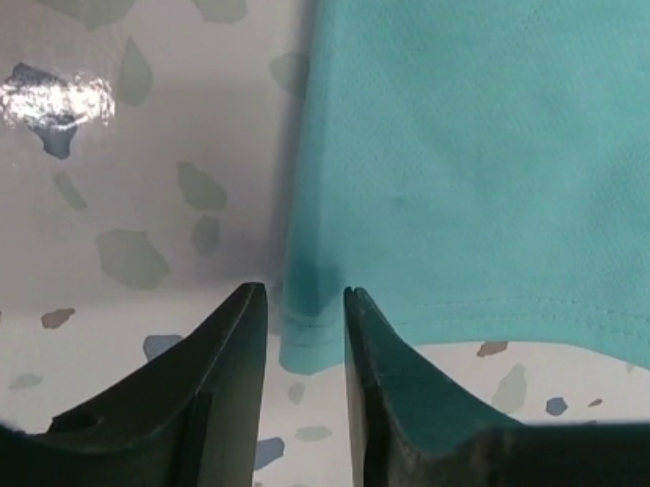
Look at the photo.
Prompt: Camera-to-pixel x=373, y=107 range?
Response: 14.4 cm

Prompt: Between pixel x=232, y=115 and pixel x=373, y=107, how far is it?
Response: 3.3 cm

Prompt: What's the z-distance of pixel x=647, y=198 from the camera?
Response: 17.1 cm

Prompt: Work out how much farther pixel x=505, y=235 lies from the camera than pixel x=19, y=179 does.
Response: 3.3 cm

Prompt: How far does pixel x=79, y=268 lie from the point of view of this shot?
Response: 15.3 cm

